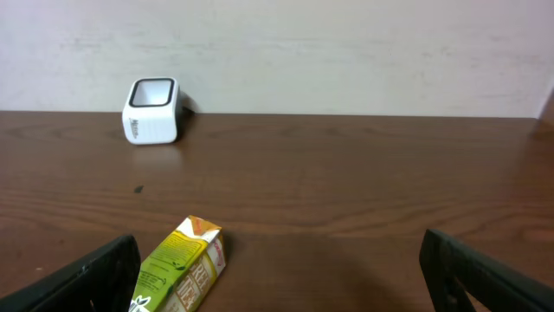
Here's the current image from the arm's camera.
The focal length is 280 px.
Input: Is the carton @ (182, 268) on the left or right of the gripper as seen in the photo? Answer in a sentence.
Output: To line up with the carton @ (182, 268), the gripper must shift left.
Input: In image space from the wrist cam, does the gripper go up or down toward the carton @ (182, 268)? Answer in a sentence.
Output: For the jaws to point directly at the carton @ (182, 268), the camera frame direction is down.
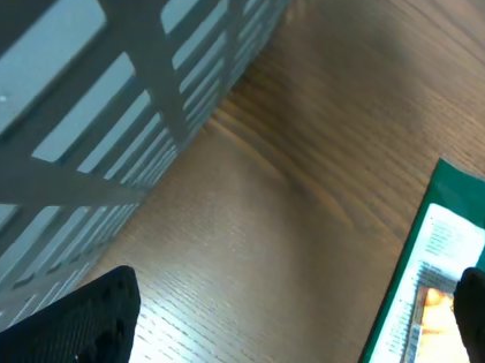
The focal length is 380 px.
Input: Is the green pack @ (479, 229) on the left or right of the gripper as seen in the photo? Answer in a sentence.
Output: To line up with the green pack @ (479, 229), the gripper must shift right.
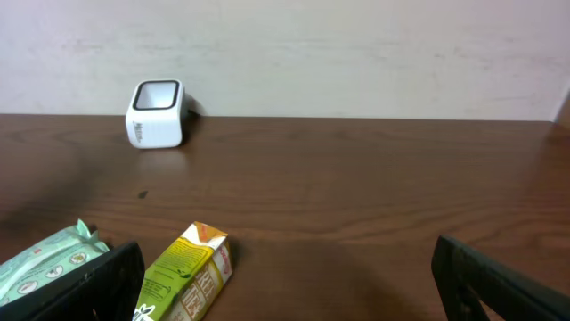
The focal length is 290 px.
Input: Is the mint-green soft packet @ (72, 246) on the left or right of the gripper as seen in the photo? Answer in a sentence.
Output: To line up with the mint-green soft packet @ (72, 246), the gripper must shift left.
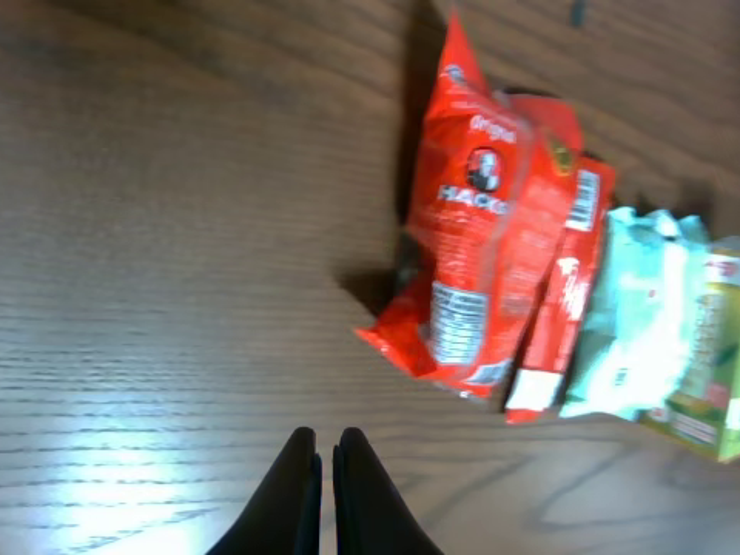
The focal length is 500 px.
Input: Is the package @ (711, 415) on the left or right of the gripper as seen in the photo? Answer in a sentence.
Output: To line up with the package @ (711, 415), the gripper must shift right.
